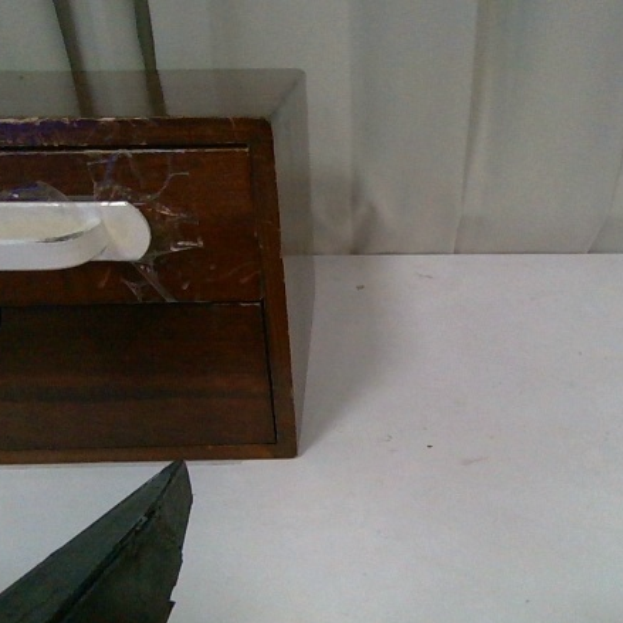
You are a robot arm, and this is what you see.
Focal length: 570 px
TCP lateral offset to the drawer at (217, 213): 8.2 cm left
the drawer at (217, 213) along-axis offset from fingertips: 20.0 cm
